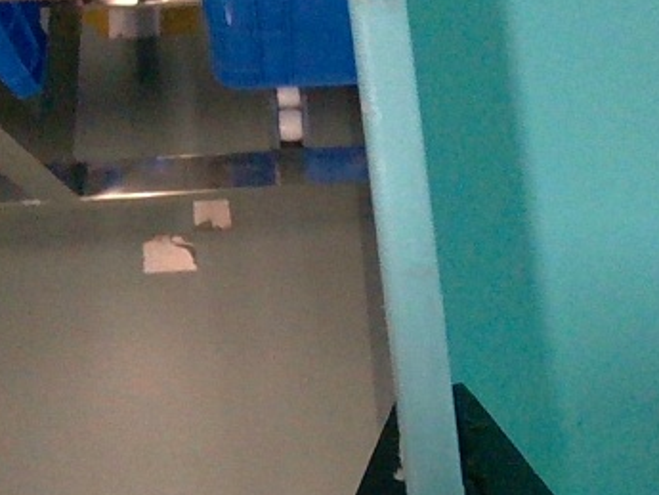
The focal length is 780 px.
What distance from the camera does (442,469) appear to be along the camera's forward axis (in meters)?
0.072

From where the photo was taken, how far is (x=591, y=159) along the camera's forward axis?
153mm

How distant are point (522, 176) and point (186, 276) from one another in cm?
83.1

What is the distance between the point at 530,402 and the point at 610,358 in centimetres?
1.9

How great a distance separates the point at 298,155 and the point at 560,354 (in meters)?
0.612

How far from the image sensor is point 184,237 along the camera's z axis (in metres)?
0.955

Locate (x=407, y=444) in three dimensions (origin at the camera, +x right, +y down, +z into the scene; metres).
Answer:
(0.007, 0.018, 0.072)

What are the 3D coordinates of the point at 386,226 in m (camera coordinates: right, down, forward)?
(0.005, -0.002, 0.070)

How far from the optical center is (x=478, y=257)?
0.150 meters

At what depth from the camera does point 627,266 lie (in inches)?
6.04

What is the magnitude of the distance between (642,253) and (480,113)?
44 mm

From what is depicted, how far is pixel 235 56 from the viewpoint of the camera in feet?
2.339

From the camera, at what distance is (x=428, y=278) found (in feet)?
0.241

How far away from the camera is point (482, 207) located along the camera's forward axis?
0.493ft

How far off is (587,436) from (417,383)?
0.309ft

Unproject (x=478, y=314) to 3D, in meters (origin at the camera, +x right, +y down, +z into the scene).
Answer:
(0.029, 0.013, 0.150)

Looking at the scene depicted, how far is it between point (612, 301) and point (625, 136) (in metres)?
0.033

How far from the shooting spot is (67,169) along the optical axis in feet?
2.306
